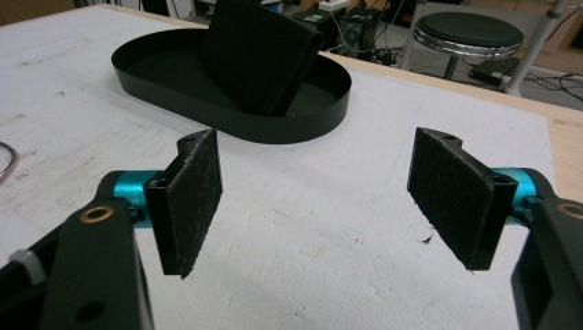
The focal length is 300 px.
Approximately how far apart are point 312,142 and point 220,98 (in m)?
0.13

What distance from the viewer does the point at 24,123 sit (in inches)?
11.62

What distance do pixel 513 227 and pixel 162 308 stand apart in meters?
0.23

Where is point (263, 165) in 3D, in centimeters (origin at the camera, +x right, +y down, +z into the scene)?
(-2.3, 0.0, 25.2)

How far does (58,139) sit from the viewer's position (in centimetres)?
27.6

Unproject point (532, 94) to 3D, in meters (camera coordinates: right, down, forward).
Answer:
(1.352, -0.398, 1.652)

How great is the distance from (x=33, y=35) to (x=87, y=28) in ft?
0.25

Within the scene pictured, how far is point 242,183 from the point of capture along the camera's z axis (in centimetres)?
23.6

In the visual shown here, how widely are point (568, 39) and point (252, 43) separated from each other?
2.43 meters

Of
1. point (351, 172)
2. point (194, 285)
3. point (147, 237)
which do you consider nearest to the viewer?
point (194, 285)

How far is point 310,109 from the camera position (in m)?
0.32

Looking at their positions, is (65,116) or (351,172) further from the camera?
(65,116)

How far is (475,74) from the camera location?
1746 mm

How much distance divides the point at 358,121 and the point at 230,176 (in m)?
0.14

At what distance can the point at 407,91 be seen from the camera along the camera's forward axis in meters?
0.35

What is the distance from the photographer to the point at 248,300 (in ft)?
0.55

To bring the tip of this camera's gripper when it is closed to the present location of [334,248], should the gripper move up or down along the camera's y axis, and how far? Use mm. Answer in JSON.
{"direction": "down", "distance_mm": 45}

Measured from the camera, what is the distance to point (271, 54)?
29.1 centimetres

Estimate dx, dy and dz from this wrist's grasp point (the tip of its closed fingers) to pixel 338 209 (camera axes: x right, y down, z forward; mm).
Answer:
(26, 24, 104)

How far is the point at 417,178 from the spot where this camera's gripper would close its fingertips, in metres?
0.04

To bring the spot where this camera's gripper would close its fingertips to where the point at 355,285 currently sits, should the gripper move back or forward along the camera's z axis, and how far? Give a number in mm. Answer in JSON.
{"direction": "forward", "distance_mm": 62}

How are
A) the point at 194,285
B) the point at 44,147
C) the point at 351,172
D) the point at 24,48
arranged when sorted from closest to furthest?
the point at 194,285 < the point at 351,172 < the point at 44,147 < the point at 24,48

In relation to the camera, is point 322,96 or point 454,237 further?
point 322,96

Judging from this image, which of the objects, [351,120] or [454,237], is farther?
[351,120]

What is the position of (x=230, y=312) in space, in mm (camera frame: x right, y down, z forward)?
(-33, 80, 162)

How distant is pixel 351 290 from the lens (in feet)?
0.56

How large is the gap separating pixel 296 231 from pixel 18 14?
2.03m
